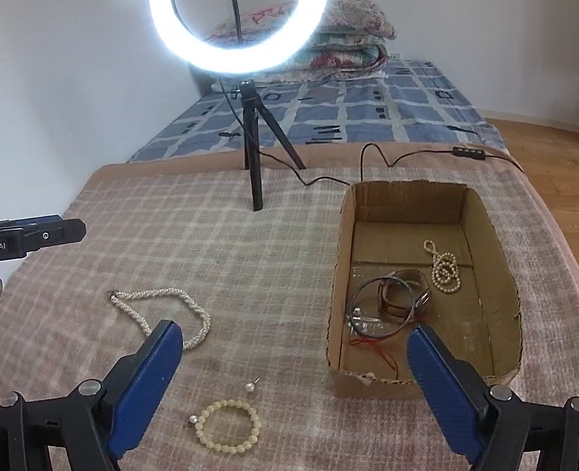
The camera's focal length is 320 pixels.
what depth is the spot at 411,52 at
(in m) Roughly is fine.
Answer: 1.35 metres
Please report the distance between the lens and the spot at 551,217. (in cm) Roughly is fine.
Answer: 40 centimetres
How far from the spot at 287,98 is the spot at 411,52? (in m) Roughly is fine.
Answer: 0.88 metres
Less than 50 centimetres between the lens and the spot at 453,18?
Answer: no
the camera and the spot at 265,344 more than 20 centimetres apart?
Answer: yes
